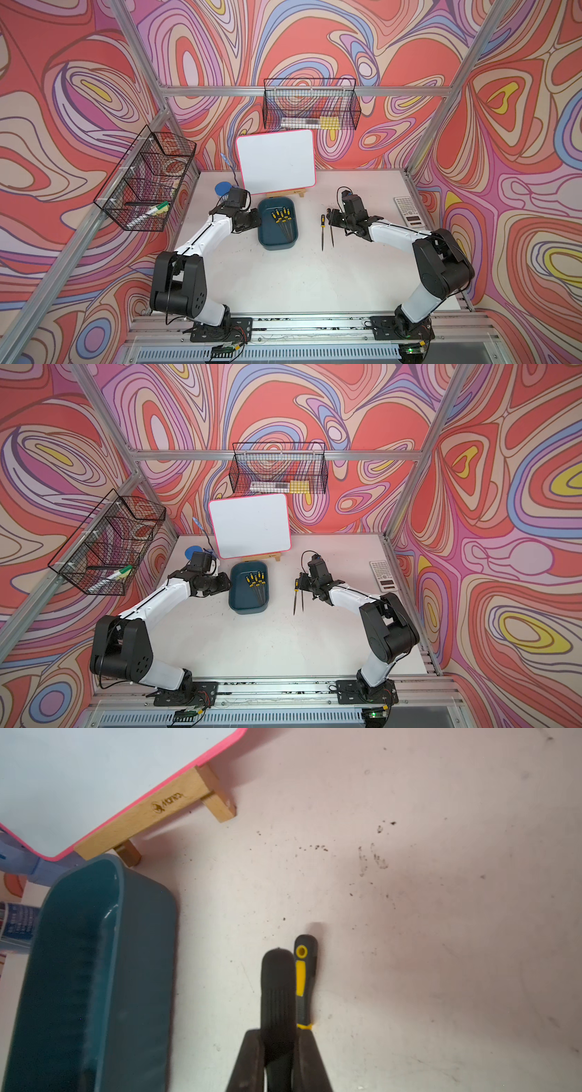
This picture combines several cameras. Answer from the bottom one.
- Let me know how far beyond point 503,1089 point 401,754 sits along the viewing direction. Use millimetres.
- 62 millimetres
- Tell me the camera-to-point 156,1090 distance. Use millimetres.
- 196 millimetres
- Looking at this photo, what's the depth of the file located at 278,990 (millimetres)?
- 86 millimetres
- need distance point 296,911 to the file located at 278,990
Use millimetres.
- 109 millimetres
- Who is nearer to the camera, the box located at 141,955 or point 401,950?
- point 401,950
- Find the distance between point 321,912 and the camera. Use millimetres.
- 181 millimetres
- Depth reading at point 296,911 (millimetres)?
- 191 millimetres
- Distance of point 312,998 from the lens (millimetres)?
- 169 millimetres
